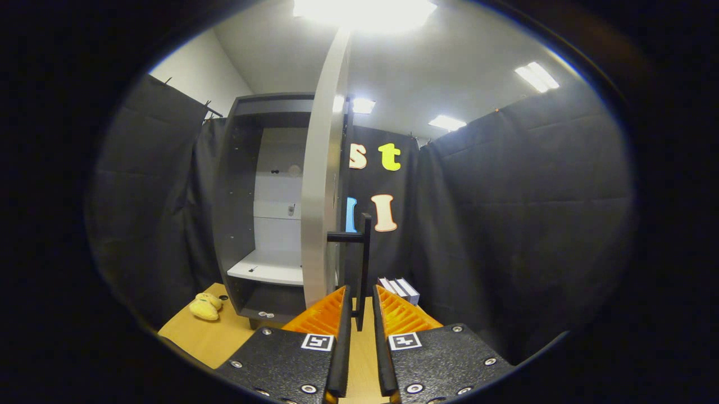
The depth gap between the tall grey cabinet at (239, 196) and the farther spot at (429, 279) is 26 inches.
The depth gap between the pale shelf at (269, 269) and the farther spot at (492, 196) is 11 inches.
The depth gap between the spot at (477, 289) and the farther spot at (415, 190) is 33 inches.
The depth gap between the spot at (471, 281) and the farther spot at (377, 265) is 24 inches.
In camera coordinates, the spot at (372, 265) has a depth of 57 inches.
